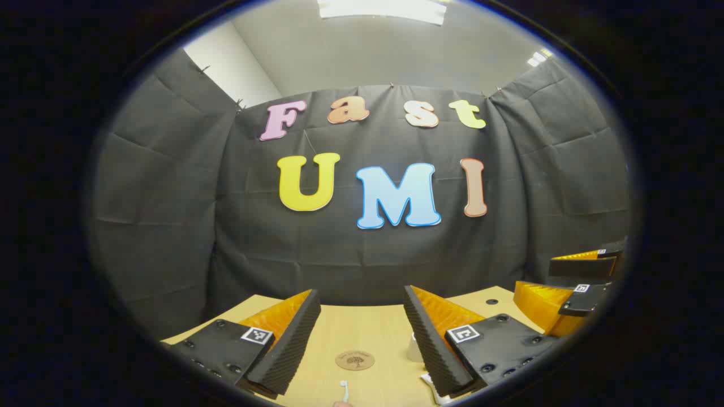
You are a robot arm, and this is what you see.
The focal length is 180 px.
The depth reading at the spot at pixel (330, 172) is 91.9 cm.
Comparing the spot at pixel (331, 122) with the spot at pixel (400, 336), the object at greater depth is the spot at pixel (331, 122).
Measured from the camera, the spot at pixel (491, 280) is 75.0 cm away.
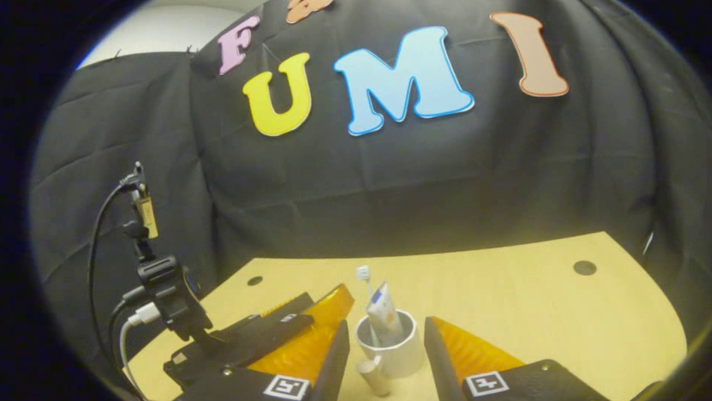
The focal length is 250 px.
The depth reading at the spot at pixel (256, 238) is 92.6 cm.
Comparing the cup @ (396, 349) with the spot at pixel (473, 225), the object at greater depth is the spot at pixel (473, 225).
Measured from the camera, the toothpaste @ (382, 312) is 22.2 cm away.
